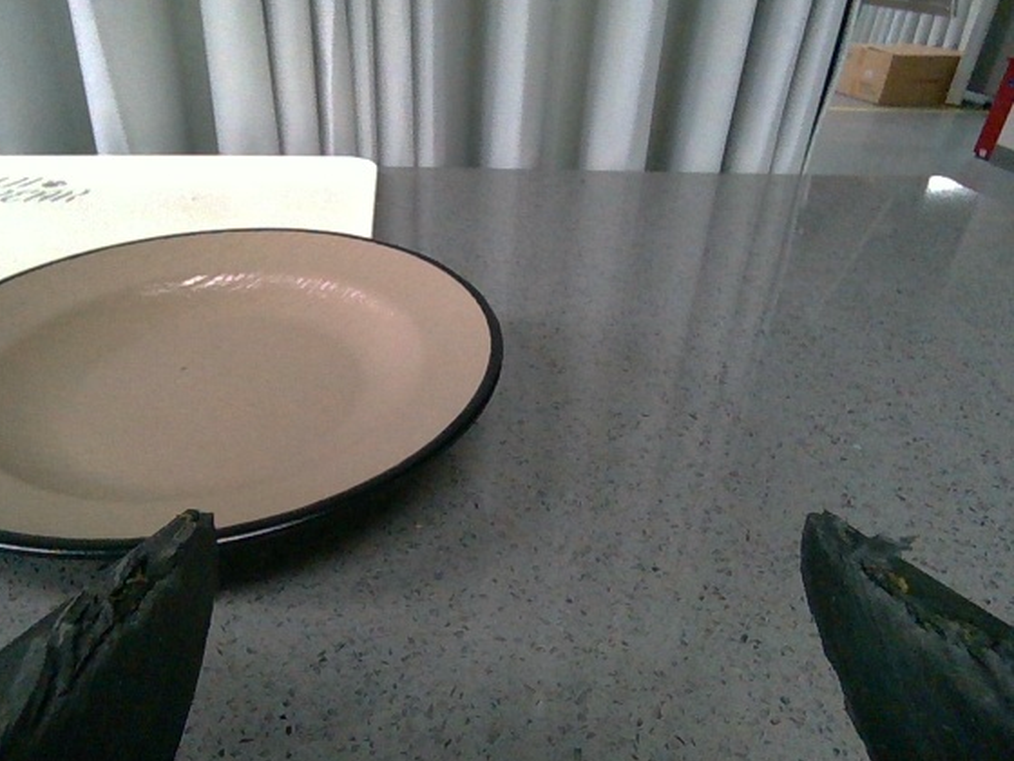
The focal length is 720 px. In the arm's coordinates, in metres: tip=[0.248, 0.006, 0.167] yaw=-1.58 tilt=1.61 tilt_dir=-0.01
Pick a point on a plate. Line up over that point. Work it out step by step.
Plate: at (243, 375)
Going straight down, the gripper lands: below the image
Offset right in the image ≈ -0.093 m
Offset up in the image ≈ 0.195 m
Image right, in the arm's axes = (cos(yaw), sin(yaw)) = (cos(-1.58), sin(-1.58)) = (-0.009, -1.000)
Image up, in the arm's axes = (-sin(yaw), cos(yaw)) = (1.000, -0.009)
Move = offset right · image right + offset up · image up = -0.093 · (-0.009, -1.000) + 0.195 · (1.000, -0.009) = (0.196, 0.091) m
New position = tip + move = (0.248, 0.006) + (0.196, 0.091) = (0.444, 0.097) m
Length of the move = √(0.196² + 0.091²) = 0.216 m
Already lined up (within 0.02 m)? 0.216 ≥ 0.02, so no
